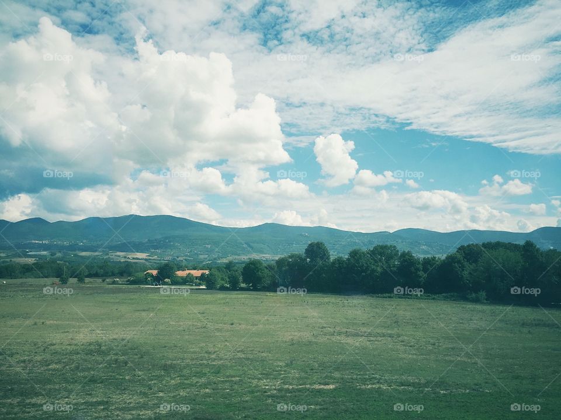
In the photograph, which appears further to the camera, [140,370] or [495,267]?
[495,267]

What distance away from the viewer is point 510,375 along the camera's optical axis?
1773cm

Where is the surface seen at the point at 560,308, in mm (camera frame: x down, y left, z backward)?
(13220, -37398, -47062)

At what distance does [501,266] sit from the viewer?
5794 cm

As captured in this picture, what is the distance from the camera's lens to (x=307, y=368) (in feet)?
61.6

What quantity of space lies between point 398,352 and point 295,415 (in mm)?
11449

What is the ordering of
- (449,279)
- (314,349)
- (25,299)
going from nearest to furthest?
(314,349)
(25,299)
(449,279)

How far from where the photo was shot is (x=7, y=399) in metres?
14.4

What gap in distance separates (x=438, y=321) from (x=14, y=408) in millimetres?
33817

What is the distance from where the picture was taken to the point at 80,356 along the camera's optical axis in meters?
20.7

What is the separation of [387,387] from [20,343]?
23.7 meters

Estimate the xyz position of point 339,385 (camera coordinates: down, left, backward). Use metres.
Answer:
(8.09, -2.72, -16.19)

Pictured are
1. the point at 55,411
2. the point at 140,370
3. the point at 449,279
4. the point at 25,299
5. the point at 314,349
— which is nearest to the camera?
the point at 55,411

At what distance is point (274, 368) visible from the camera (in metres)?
18.6

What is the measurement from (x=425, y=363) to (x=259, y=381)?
9755 mm

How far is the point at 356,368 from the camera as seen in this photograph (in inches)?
738

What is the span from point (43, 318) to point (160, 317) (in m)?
11.3

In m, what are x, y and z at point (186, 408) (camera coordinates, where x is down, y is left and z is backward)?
(7.70, 3.65, -13.65)

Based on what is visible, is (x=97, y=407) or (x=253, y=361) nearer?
(x=97, y=407)

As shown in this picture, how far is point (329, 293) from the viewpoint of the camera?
75875mm

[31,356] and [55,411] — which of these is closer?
[55,411]

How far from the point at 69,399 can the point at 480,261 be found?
66.1 m

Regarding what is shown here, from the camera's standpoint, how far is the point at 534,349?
915 inches
